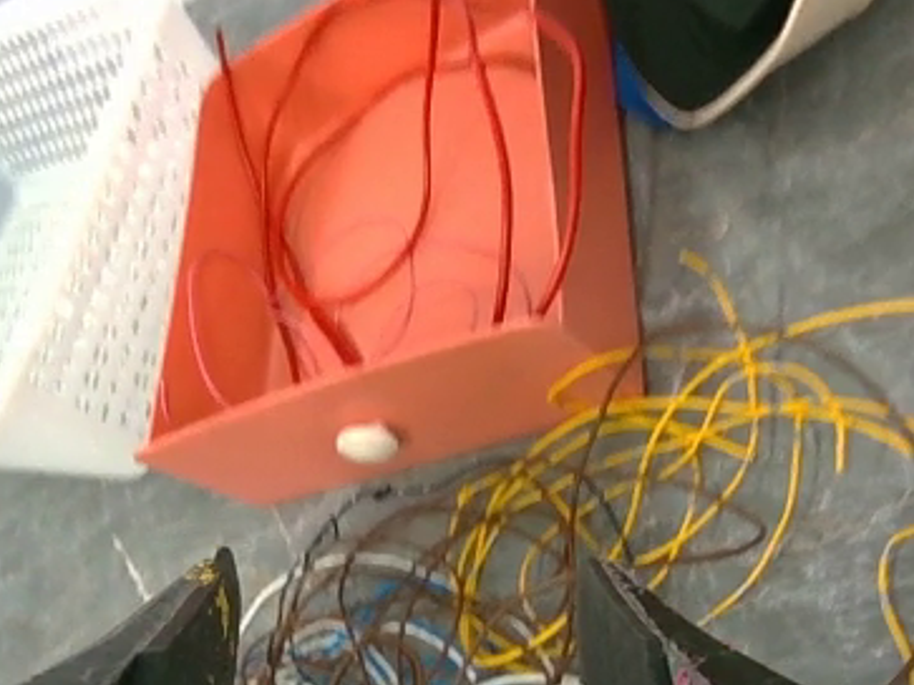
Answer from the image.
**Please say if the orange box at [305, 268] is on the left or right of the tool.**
left

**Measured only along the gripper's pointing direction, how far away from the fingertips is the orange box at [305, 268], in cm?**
27.7 cm

